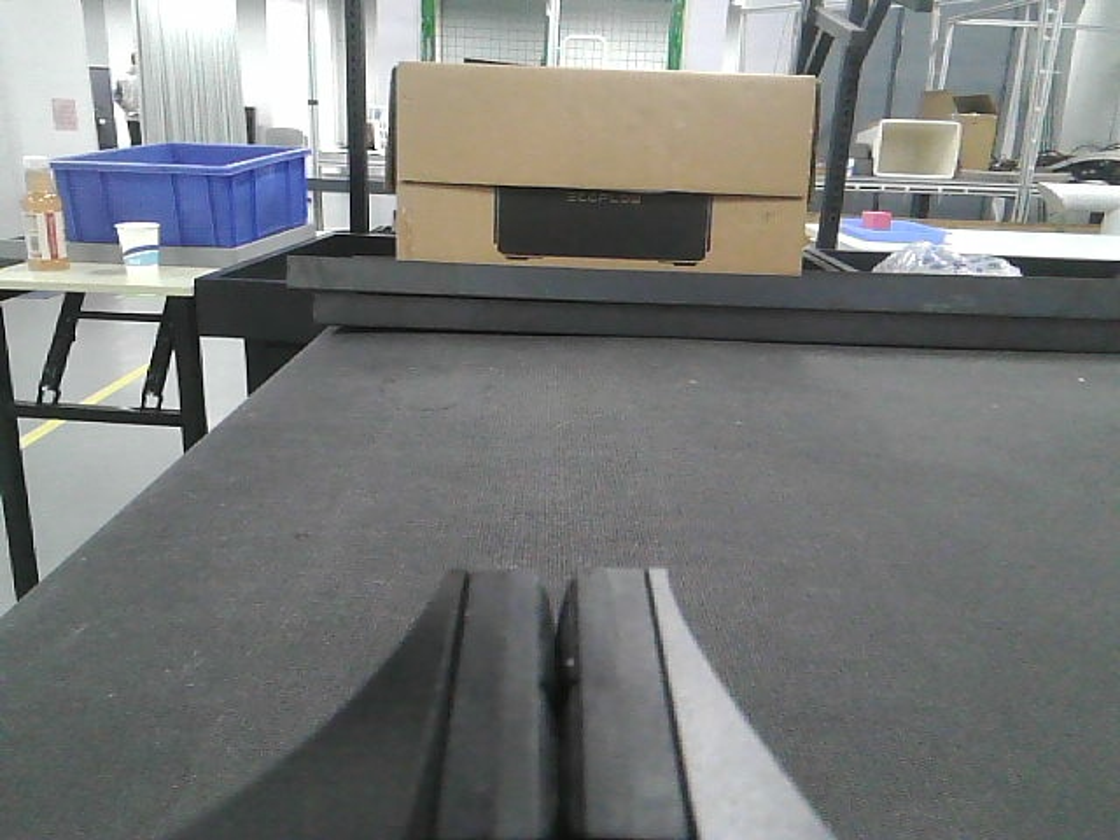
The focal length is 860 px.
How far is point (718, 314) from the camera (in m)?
0.95
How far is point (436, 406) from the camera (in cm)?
72.6
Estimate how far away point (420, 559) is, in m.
0.48
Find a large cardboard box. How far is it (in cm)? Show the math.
Pixel: (606, 167)
Opposite edges: (394, 160), (808, 176)
Size in the image = √((808 - 394)² + (176 - 160)²) = 414 px
Physical size ≈ 44.9 cm
Depth = focal length × physical size / size in the image = 860 × 44.9 / 414 = 93.3 cm
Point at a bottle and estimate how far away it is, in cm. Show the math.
Pixel: (46, 214)
Opposite edges: (35, 157), (49, 268)
Size in the image = √((49 - 35)² + (268 - 157)²) = 112 px
Physical size ≈ 18.8 cm
Depth = focal length × physical size / size in the image = 860 × 18.8 / 112 = 144.4 cm
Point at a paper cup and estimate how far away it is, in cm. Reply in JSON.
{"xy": [137, 242], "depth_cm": 137.2}
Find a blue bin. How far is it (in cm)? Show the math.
Pixel: (181, 193)
Opposite edges: (62, 196), (307, 196)
Size in the image = 307 - 62 = 245 px
Physical size ≈ 44.2 cm
Depth = focal length × physical size / size in the image = 860 × 44.2 / 245 = 155.2 cm
